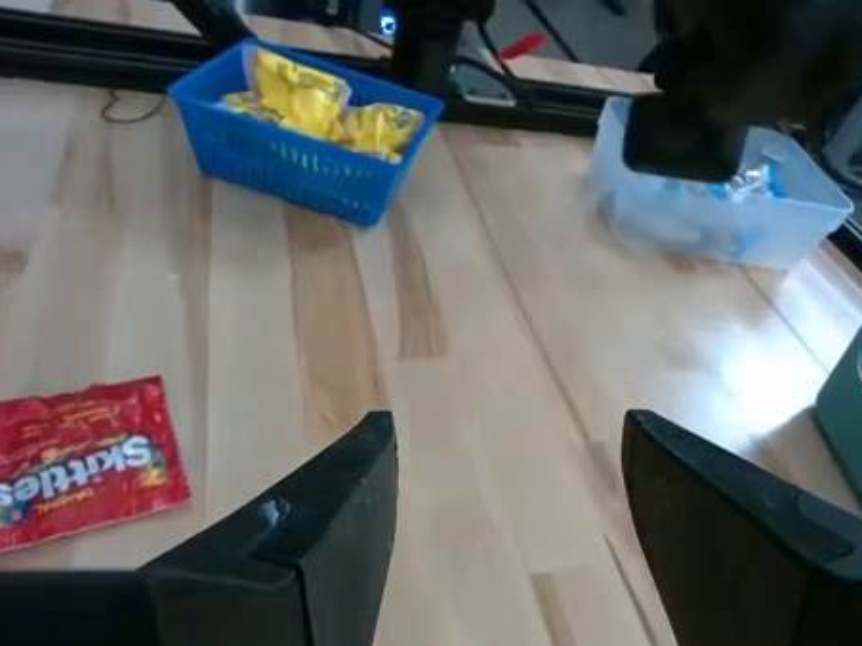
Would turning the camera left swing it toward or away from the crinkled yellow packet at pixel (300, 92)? Toward.
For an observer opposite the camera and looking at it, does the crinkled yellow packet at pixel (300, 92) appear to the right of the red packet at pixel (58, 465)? No.
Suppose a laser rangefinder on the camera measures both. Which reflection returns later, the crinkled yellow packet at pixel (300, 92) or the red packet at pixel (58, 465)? The crinkled yellow packet.
